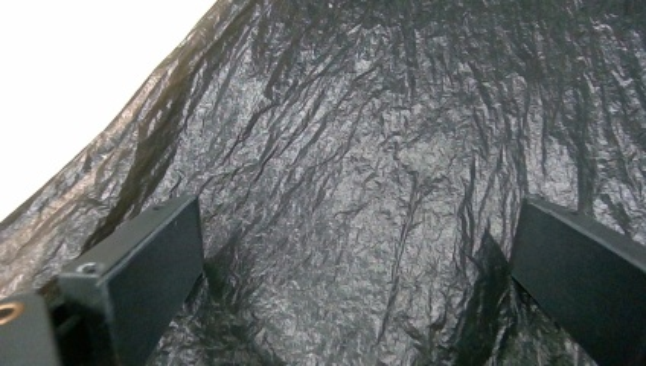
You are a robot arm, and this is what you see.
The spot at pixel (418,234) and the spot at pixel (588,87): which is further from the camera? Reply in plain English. That would be the spot at pixel (588,87).
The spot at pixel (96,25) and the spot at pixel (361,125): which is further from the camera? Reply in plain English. That would be the spot at pixel (96,25).
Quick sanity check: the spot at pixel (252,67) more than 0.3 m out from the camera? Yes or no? No
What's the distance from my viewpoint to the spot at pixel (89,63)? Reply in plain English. 0.135 m or so.
